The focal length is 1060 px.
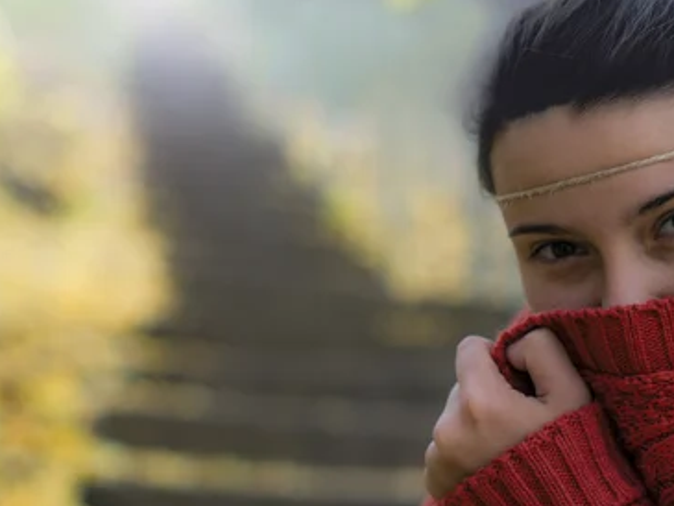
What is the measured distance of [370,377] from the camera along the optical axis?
424 centimetres

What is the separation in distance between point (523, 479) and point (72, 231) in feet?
15.4

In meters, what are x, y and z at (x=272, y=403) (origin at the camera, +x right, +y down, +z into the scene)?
(-0.25, 0.58, 4.09)

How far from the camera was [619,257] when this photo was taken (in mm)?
914

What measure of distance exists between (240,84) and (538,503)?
9.52 metres

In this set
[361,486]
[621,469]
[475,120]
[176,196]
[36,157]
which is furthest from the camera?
[176,196]

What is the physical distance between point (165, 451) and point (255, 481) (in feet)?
1.34

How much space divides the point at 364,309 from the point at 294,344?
1.27 feet

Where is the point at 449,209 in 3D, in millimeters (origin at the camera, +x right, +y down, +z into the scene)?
(705, -272, 6579)

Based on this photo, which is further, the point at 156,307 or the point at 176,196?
the point at 176,196

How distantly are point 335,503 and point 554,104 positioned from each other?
2.53 metres

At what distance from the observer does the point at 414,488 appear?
357 centimetres

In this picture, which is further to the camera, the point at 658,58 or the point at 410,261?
the point at 410,261

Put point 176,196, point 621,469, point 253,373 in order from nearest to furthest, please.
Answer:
point 621,469 < point 253,373 < point 176,196

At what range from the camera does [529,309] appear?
1.06 meters

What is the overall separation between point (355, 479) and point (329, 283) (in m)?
2.04

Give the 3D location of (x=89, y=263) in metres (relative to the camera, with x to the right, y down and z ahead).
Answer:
(-1.18, 0.05, 5.10)

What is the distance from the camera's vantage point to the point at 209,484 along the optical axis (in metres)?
3.48

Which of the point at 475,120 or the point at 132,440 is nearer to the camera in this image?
the point at 475,120

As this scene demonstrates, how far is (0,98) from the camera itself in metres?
4.78

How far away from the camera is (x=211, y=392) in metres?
4.23

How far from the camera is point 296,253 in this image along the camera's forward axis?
5.78 meters

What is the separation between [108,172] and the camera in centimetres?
635
